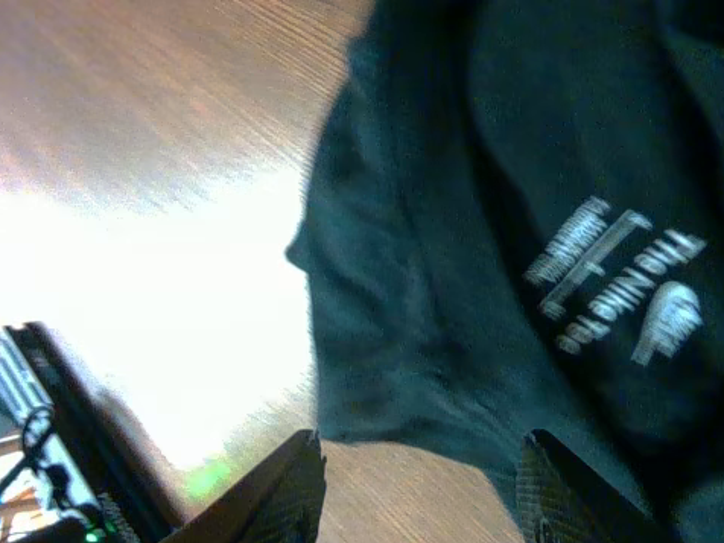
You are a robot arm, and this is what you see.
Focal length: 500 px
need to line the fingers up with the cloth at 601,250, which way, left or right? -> right
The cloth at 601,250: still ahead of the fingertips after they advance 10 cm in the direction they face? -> no
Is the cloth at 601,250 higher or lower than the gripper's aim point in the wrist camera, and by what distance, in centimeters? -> 2.3 up
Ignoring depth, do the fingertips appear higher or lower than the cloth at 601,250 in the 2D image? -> lower
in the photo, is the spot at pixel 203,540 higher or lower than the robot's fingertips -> lower
